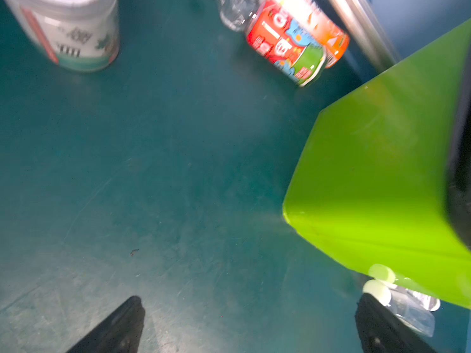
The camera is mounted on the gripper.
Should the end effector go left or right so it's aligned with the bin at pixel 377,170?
right
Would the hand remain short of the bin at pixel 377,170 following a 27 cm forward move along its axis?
no
